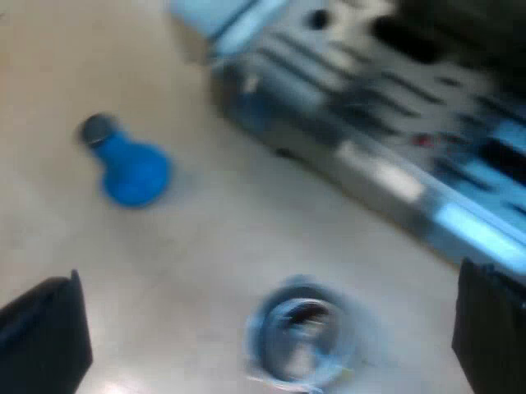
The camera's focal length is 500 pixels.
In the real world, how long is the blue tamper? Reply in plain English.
The longest side of the blue tamper is approximately 7.1 centimetres.

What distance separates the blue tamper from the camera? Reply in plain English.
The blue tamper lies at roughly 34.5 centimetres from the camera.

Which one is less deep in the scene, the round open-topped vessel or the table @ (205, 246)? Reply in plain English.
Weighing the round open-topped vessel against the table for camera distance, the nearer is the round open-topped vessel.

